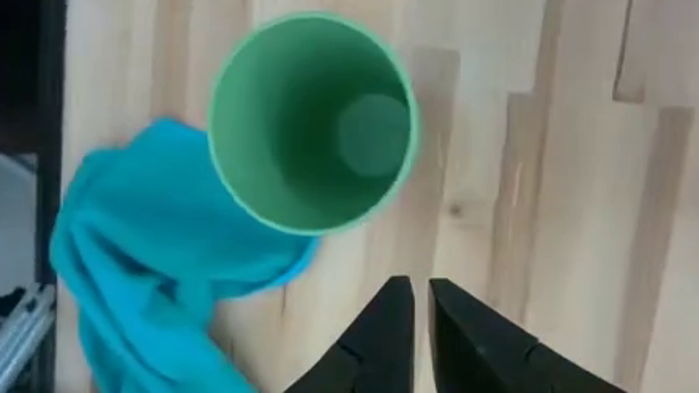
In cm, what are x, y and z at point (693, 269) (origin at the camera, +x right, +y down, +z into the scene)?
(19.8, 4.2, 28.0)

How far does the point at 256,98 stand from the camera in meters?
0.262

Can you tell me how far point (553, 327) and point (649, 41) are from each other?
0.174 meters

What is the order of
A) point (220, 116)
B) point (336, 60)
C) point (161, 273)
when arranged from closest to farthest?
point (220, 116)
point (336, 60)
point (161, 273)

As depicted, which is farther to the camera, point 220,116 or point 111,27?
point 111,27

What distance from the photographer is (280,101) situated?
0.915 ft

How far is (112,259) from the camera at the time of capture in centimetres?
36.5

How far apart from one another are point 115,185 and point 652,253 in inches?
13.70

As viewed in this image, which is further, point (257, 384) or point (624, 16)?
point (257, 384)

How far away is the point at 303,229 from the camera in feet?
0.800

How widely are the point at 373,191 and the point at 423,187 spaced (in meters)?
0.035

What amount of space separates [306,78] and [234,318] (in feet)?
0.590

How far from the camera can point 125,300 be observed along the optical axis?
36.4 cm

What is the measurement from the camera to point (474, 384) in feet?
0.250

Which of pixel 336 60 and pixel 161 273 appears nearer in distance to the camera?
pixel 336 60

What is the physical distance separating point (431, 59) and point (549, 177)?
0.100 metres

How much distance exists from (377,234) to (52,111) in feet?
0.831

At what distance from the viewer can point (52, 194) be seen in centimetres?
39.2

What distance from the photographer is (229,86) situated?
0.791 feet

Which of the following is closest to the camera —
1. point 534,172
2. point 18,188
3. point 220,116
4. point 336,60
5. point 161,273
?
point 220,116

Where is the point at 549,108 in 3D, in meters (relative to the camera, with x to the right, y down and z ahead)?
(0.117, -0.052, 0.294)

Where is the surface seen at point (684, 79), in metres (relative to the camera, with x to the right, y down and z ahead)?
(0.186, -0.065, 0.274)

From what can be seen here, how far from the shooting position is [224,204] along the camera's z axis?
0.352 m
